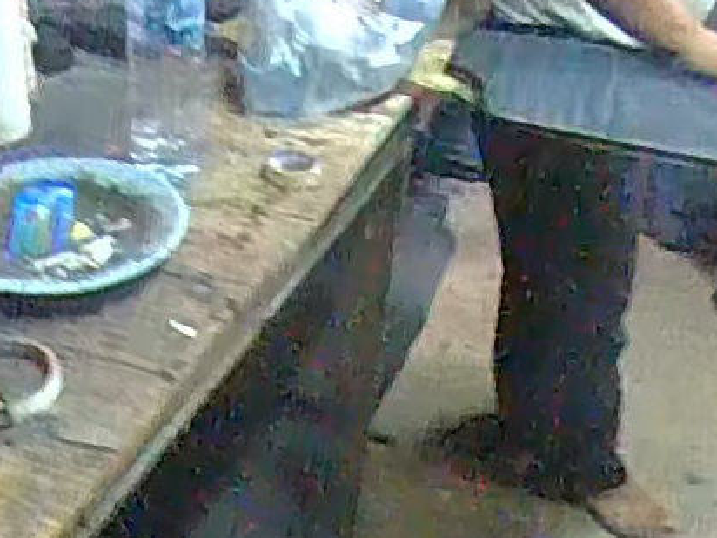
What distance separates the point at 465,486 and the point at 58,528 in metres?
1.272

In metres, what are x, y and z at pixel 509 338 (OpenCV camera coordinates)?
(0.249, 0.118, 1.735)

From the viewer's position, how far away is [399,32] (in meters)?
1.040

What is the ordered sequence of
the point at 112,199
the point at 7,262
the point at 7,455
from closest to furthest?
1. the point at 7,455
2. the point at 7,262
3. the point at 112,199

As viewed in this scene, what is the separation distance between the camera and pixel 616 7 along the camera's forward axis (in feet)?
4.395

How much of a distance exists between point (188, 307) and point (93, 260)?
88 mm

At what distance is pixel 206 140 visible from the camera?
96.1cm

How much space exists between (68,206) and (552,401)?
1.152 m

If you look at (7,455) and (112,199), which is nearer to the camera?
(7,455)

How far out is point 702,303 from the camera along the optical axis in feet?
7.849

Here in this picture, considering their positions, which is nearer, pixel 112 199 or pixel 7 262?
pixel 7 262

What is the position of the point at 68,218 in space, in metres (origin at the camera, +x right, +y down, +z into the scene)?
(-0.233, -0.040, 0.823)

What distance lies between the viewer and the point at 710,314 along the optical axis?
94.42 inches

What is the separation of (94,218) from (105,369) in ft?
0.573

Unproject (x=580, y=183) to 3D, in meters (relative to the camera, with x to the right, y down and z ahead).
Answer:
(0.303, -0.115, 1.450)

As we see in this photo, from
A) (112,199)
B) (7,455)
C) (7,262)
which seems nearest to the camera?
(7,455)

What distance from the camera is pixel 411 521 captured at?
1726mm

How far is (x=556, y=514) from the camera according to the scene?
179.6cm

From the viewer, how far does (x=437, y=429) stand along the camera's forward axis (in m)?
1.896

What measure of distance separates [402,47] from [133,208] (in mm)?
360

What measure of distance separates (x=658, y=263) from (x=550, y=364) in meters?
0.674

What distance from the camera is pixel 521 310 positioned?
5.561 ft
